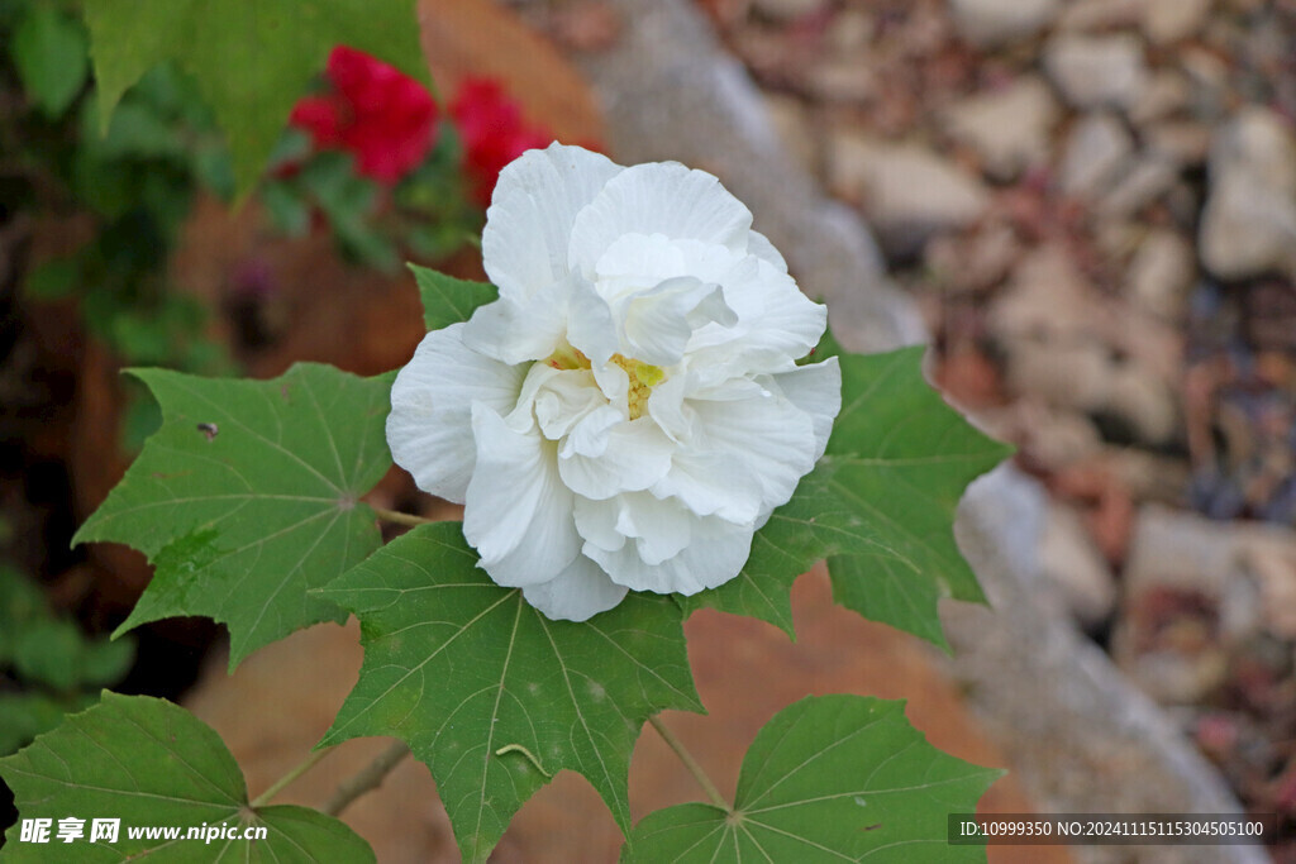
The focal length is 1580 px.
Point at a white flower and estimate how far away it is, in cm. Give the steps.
Position in the image: (616, 385)
Edge pixels: (558, 614), (676, 163)
Size in the image = sqrt((676 - 558)^2 + (614 - 163)^2) = 466 px
True size: about 9.6 cm
Distance = focal length * true size / size in the image = 1580 * 9.6 / 466 = 32.5 cm
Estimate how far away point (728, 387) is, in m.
0.328
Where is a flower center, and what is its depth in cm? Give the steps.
Position in the image: (628, 364)
Edge pixels: (553, 352), (652, 387)
Size in the image = sqrt((652 - 553)^2 + (387 - 352)^2) = 105 px
True size: about 2.2 cm
Distance = focal length * true size / size in the image = 1580 * 2.2 / 105 = 33.1 cm
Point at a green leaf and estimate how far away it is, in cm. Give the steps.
Position in the image: (872, 505)
Edge pixels: (790, 633), (939, 396)
Size in the image = sqrt((939 - 790)^2 + (633 - 396)^2) = 280 px
True size: about 7.2 cm
Distance = focal length * true size / size in the image = 1580 * 7.2 / 280 = 40.6 cm
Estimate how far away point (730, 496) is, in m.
0.325
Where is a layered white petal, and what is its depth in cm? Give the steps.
Position in the image: (657, 213)
Edge pixels: (572, 224), (741, 201)
Size in the image = sqrt((741 - 572)^2 + (224 - 201)^2) = 171 px
True size: about 3.6 cm
Distance = focal length * true size / size in the image = 1580 * 3.6 / 171 = 33.3 cm
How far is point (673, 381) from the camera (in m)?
0.323
